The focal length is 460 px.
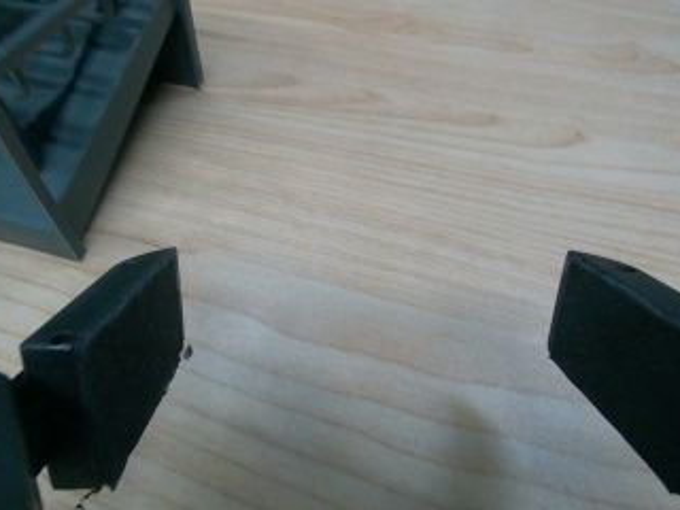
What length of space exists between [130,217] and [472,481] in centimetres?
12.6

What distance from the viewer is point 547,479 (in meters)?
0.111

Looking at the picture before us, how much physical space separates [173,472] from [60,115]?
11.2 centimetres

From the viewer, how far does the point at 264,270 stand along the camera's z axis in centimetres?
14.0

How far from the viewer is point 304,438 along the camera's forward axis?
11.3 cm

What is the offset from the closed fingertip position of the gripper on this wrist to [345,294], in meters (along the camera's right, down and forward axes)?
(-0.002, 0.005, 0.024)

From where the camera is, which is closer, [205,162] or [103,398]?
[103,398]

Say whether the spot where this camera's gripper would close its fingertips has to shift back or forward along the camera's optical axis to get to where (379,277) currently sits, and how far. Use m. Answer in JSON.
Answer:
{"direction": "forward", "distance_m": 0.028}

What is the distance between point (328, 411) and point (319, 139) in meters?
0.103

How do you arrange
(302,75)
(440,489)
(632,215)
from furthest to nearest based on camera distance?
1. (302,75)
2. (632,215)
3. (440,489)

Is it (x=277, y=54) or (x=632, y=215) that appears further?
(x=277, y=54)

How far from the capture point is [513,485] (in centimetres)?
10.9

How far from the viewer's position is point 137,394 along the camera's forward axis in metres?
0.074

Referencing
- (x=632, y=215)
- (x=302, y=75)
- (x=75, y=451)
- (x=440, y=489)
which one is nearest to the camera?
(x=75, y=451)

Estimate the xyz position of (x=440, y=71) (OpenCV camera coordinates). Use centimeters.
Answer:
(4.4, -8.1, 20.5)

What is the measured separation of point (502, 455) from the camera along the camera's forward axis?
4.45 inches

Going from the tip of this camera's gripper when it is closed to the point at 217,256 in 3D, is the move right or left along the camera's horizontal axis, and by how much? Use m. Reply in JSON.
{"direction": "left", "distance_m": 0.042}

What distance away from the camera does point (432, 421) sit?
0.384 feet

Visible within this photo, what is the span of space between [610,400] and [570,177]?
11.0 centimetres

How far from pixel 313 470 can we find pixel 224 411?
2.7 cm

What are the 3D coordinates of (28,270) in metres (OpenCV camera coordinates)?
(-0.095, 0.005, 0.136)

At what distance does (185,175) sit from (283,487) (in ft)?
0.353

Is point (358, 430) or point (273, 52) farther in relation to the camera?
point (273, 52)

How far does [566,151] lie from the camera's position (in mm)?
178

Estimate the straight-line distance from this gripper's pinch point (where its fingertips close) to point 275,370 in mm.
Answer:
34

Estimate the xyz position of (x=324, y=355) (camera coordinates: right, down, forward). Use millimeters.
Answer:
(-4, 27, 126)

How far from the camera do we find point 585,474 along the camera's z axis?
0.366 ft
